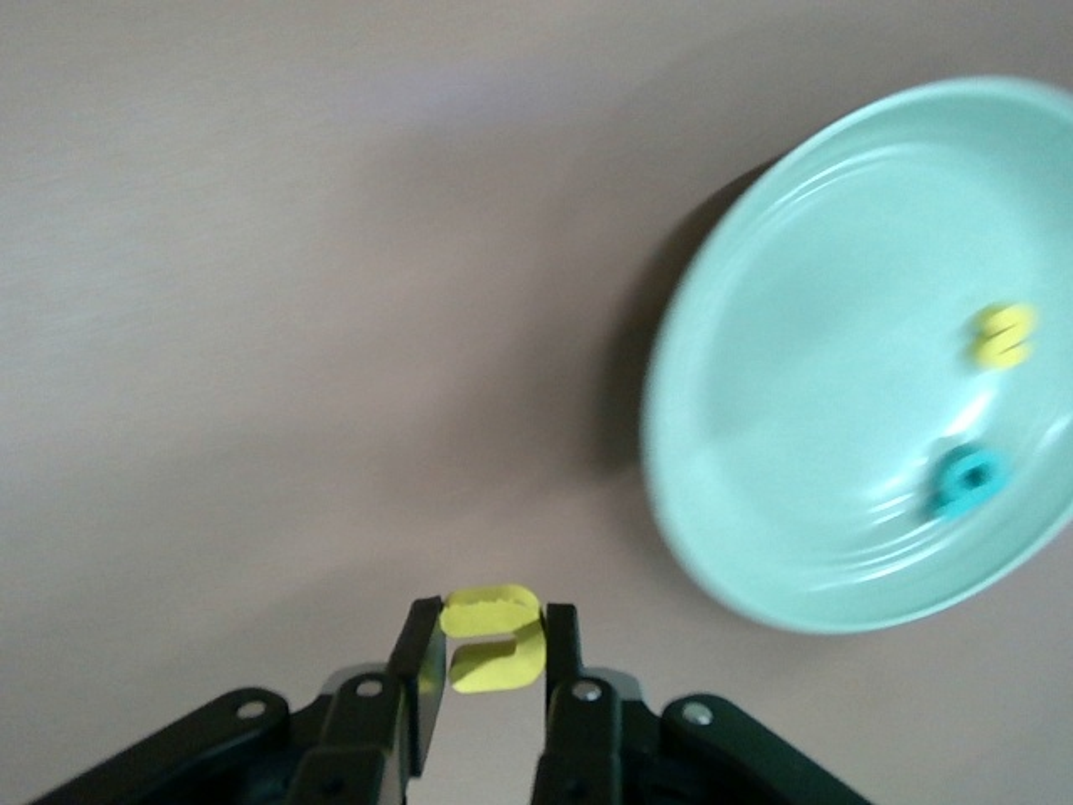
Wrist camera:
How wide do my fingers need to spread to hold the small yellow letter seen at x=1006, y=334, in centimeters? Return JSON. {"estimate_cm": 2}
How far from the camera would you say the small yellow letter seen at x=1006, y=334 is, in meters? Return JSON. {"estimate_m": 0.24}
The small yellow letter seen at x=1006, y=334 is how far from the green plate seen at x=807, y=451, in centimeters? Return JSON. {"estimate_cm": 9}
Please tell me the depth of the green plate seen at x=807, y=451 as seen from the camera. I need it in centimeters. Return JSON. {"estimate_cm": 25}
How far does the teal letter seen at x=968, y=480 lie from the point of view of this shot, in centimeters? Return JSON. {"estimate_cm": 27}
